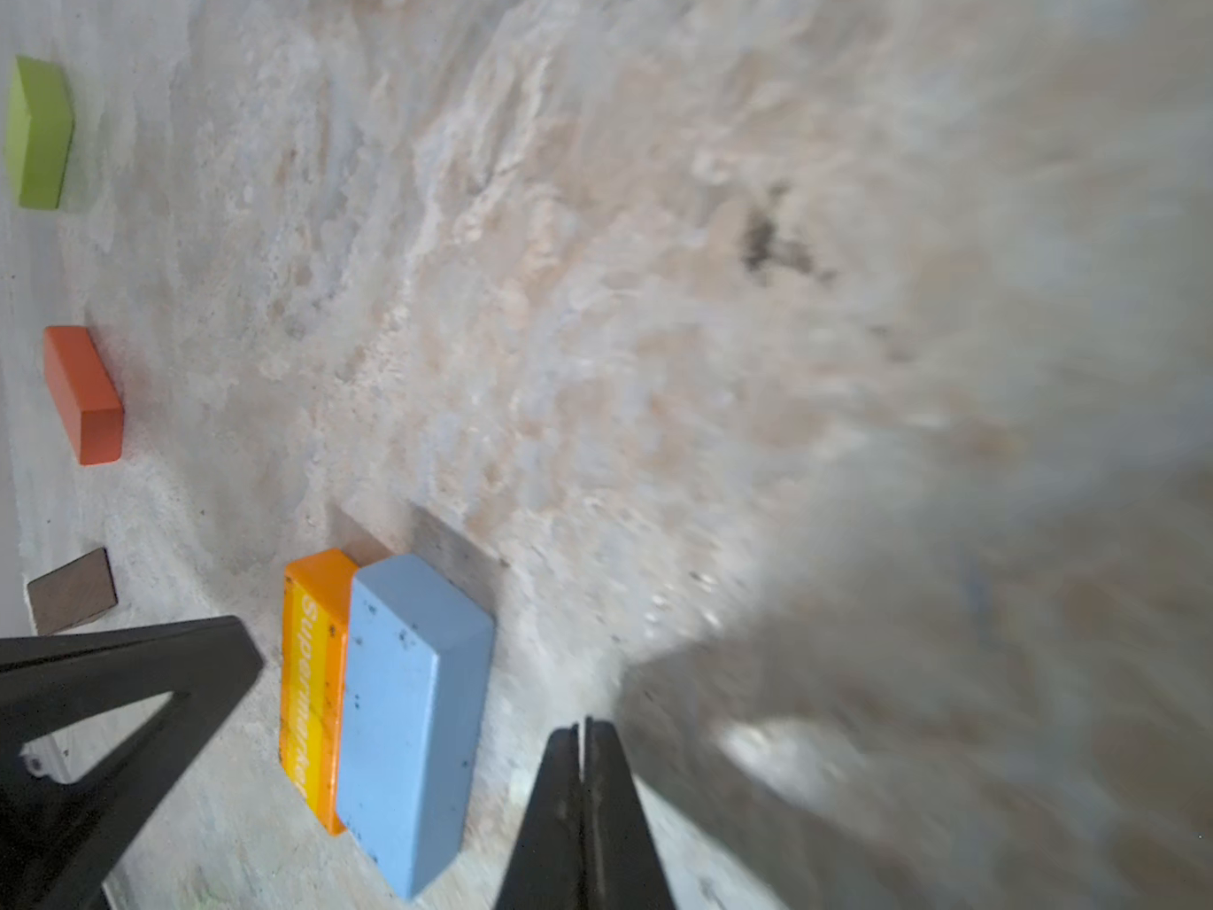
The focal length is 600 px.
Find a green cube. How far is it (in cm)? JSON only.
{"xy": [40, 114], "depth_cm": 25.3}
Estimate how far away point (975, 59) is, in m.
0.060
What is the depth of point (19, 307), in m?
0.383
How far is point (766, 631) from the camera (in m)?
0.081
